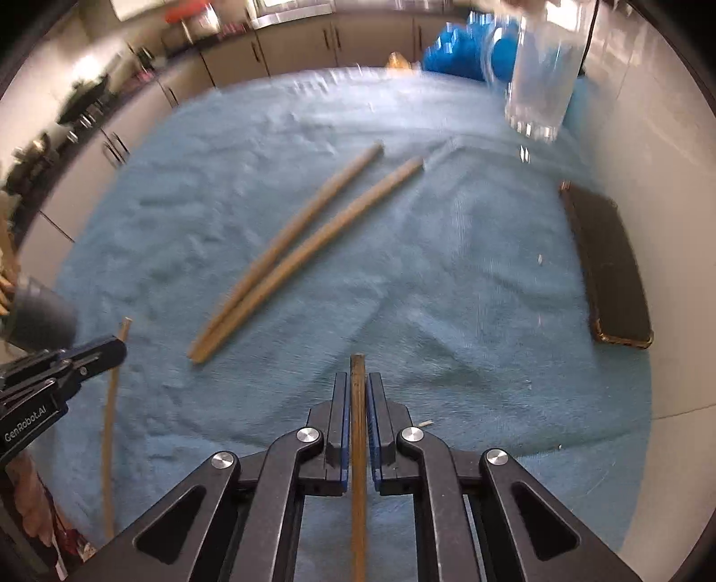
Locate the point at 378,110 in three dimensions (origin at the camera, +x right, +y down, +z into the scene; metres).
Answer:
(0.031, -0.240, 0.269)

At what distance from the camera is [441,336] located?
0.526ft

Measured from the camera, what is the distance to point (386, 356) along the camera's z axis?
0.159 metres

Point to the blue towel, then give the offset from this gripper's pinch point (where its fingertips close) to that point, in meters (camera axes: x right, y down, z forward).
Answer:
(448, 291), offset (0.061, -0.048, 0.042)

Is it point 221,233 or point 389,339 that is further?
point 221,233

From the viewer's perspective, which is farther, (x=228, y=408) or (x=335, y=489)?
(x=228, y=408)

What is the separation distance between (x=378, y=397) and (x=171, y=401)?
152 millimetres

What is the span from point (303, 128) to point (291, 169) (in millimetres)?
81

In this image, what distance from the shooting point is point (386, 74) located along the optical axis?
0.321m

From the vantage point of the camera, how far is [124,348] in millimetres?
131

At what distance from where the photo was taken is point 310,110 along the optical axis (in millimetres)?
282

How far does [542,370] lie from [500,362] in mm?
33

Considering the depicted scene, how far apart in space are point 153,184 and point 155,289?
0.187 metres

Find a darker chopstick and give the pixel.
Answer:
(358,470)

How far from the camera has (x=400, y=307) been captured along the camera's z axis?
0.558ft

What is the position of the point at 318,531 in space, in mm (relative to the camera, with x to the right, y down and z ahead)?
(-20, 128, 119)

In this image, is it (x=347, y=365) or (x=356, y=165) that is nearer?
(x=347, y=365)

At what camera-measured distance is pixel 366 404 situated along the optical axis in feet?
0.349

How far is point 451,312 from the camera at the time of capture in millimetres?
166
